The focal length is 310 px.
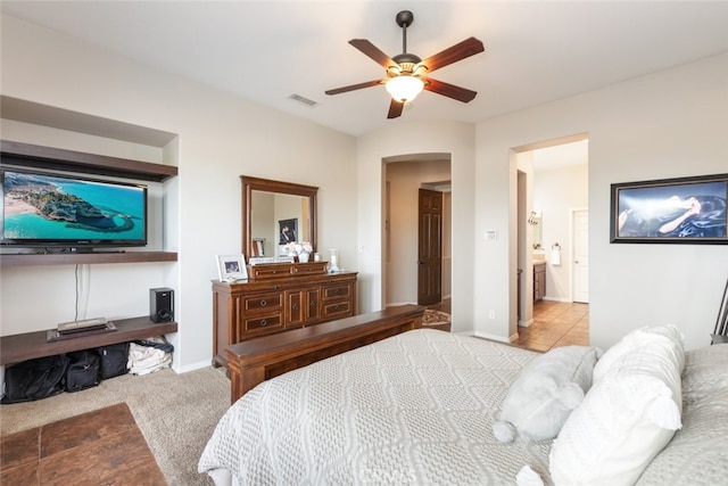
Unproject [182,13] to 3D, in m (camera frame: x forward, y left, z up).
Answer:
(2.28, 1.33, 1.69)

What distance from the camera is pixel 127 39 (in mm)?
2584

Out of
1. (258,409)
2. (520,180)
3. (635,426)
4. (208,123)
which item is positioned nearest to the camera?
(635,426)

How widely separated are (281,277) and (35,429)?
83.2 inches

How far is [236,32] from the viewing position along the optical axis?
8.14ft

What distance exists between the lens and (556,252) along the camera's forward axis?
6.99m

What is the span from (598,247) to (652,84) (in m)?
1.67

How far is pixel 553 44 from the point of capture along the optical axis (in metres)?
2.60

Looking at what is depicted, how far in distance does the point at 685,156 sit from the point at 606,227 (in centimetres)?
87

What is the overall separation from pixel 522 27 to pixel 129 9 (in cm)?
293

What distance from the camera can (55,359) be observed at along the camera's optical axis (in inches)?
107

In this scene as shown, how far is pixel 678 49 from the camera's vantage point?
8.78 feet

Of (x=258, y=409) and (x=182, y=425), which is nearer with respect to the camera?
(x=258, y=409)

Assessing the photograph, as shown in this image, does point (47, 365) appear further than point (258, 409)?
Yes

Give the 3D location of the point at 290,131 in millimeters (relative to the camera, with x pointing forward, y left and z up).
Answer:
(4062, 962, 1461)

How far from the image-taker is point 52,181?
2.66m

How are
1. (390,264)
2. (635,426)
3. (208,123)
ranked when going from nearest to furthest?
1. (635,426)
2. (208,123)
3. (390,264)

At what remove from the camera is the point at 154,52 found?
277cm

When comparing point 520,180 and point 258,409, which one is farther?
point 520,180

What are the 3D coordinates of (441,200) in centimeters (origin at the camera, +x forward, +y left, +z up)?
(690, -174, 94)

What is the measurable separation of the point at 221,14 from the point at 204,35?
1.16 feet

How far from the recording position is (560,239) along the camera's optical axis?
7.03 m

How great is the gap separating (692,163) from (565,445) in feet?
11.4
